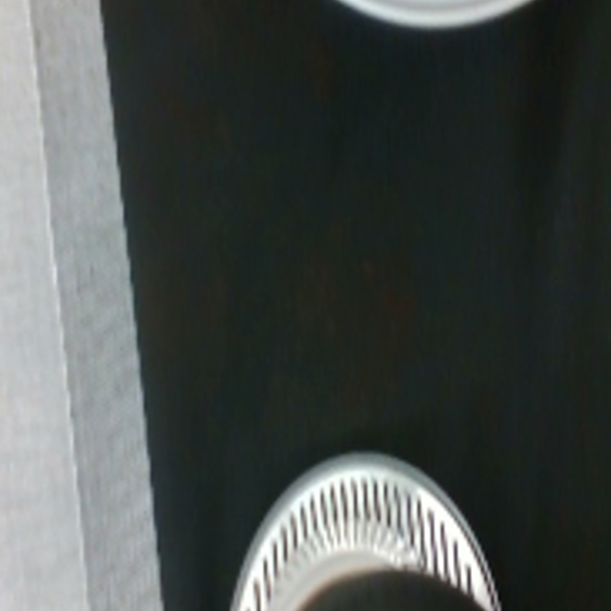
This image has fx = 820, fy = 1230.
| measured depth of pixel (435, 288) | 18.7 inches. |
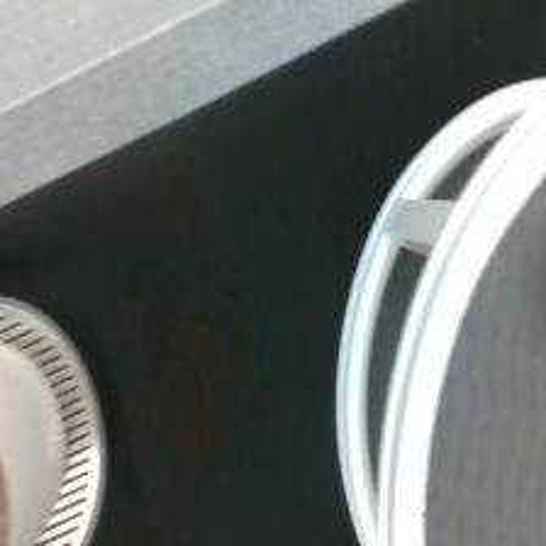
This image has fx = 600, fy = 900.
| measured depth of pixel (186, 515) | 17.6 inches. |
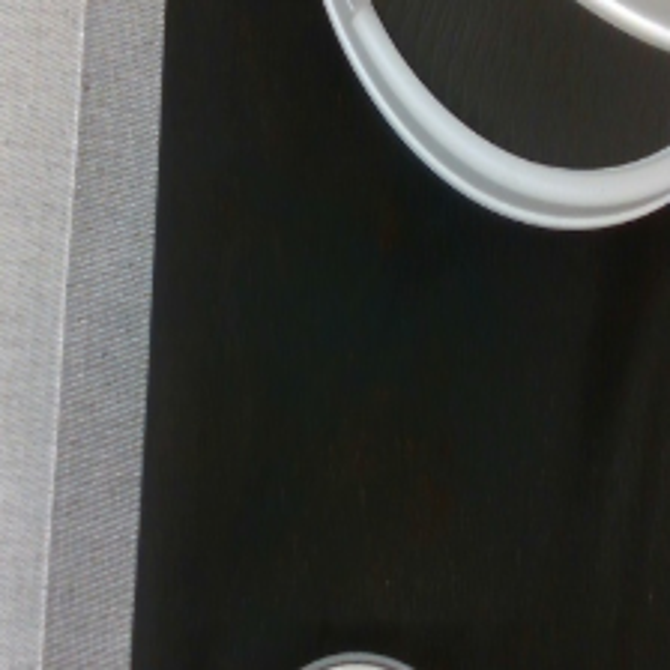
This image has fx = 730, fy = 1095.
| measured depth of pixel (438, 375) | 15.5 inches. |
